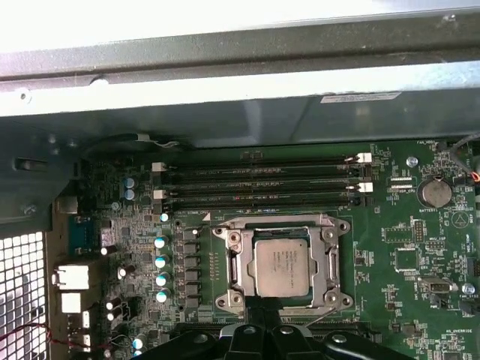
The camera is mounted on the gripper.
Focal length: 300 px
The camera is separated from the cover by 21.9 centimetres.
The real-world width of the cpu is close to 3.9 centimetres.
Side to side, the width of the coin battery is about 2.3 centimetres.
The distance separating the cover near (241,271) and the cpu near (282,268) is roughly 3.0 centimetres.
